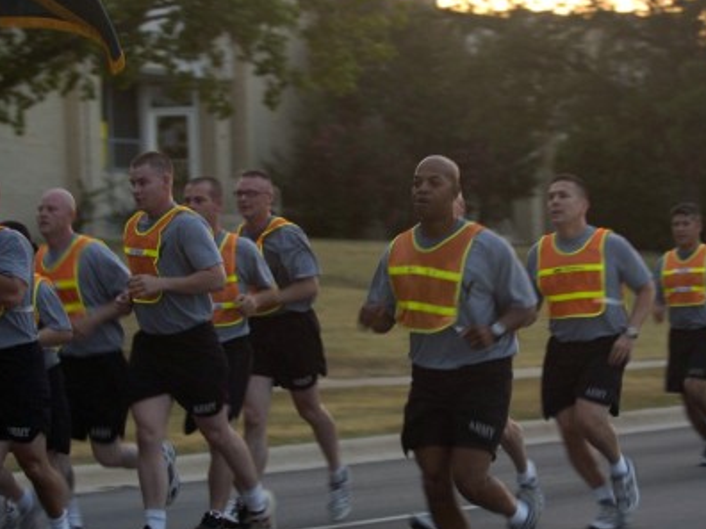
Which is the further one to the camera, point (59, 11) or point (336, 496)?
point (336, 496)

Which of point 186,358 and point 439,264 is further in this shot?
point 186,358

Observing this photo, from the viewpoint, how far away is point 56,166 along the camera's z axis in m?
38.7

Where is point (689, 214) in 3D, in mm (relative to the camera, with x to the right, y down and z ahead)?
(2503, -372, 14992)

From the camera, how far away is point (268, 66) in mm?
22133

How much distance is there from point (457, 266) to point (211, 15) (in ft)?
42.6

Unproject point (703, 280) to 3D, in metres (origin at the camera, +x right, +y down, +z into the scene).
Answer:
(2.66, 0.12, 15.31)

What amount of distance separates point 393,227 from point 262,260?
32920 mm

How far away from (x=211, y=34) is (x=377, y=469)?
708cm

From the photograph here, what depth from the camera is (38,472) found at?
931cm

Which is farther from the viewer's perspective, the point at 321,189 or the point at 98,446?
the point at 321,189

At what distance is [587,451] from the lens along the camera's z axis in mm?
11598

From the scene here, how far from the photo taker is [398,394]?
71.6ft

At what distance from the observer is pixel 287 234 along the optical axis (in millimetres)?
12031

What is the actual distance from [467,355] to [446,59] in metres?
37.1

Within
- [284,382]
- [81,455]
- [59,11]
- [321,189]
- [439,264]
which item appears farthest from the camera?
[321,189]

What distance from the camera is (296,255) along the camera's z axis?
11938 mm

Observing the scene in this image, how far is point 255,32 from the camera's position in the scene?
69.3 ft

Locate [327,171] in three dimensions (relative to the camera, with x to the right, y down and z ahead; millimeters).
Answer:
(-566, -2029, 44073)

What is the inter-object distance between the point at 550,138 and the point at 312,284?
35.0 m

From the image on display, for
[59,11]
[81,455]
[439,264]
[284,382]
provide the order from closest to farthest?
[439,264] < [59,11] < [284,382] < [81,455]

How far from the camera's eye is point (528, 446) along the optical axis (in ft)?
59.1

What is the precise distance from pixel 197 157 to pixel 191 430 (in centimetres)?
3370
